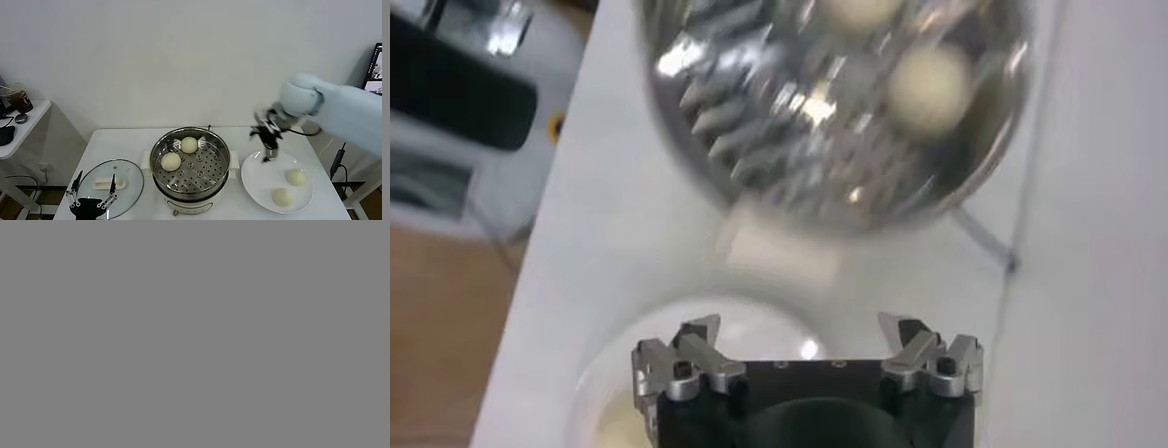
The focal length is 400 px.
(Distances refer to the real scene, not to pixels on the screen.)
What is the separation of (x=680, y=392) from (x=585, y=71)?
0.428m

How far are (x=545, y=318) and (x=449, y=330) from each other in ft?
2.832

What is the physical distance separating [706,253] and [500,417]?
0.275m

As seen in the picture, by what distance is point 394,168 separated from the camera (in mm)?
857

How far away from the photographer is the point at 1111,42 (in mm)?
558

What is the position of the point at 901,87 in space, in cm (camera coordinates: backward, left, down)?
(-34.0, -10.1, -12.2)

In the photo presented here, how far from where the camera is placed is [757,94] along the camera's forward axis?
337mm

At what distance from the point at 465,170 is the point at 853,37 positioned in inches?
36.93

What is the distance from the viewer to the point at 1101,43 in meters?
0.559

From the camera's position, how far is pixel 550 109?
88.1 centimetres

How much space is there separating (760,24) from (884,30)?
4.31 inches

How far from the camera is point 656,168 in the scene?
0.461 metres

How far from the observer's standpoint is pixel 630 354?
0.435 meters

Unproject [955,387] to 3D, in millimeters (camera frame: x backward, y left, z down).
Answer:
(-144, -62, 56)

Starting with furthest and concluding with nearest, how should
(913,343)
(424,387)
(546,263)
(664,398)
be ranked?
(424,387), (546,263), (913,343), (664,398)

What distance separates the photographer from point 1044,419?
1.664ft

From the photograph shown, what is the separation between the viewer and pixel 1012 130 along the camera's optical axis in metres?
0.324

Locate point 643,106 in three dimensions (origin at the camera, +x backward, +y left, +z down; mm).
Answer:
(-460, 160, -143)

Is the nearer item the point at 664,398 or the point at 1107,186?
the point at 664,398

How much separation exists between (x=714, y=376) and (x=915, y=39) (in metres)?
0.326

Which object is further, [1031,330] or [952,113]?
[1031,330]

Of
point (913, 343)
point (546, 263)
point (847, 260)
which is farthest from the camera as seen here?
point (847, 260)

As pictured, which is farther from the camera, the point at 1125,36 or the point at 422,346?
the point at 422,346
